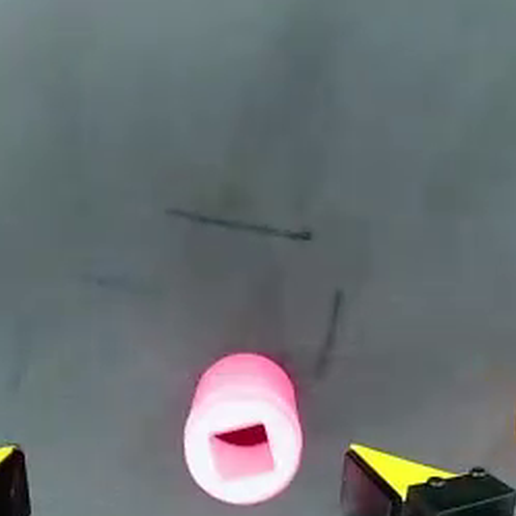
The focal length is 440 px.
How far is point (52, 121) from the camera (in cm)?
17.6
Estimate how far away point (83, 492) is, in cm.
18.4
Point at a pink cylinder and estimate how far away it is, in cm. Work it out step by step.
Position in the image: (258, 459)
Edge pixels: (185, 428), (299, 428)
Span in the image = 299 − 185 = 114 px
Physical span ≈ 3.2 cm
Depth = focal length × physical span / span in the image = 440 × 3.2 / 114 = 12.4 cm
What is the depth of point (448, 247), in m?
0.160
